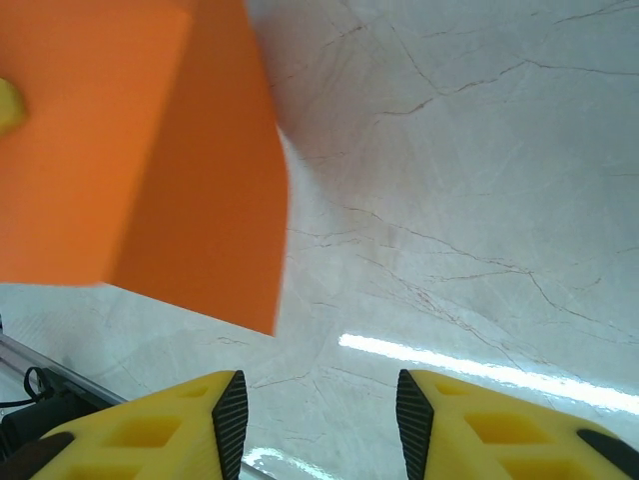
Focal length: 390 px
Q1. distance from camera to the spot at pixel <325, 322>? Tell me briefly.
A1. In this image, the depth of the spot at pixel <325, 322> is roughly 23.2 cm.

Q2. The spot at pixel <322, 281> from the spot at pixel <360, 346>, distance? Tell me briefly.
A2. Between the spot at pixel <322, 281> and the spot at pixel <360, 346>, the distance is 4.2 cm.

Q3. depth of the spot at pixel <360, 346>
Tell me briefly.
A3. From where the picture was taken, the spot at pixel <360, 346> is about 21.9 cm away.

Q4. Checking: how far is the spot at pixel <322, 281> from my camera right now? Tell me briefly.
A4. In this image, the depth of the spot at pixel <322, 281> is roughly 22.9 cm.

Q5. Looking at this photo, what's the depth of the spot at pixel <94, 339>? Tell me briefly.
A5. The spot at pixel <94, 339> lies at roughly 41.5 cm from the camera.

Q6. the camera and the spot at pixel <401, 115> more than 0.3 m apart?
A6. Nope

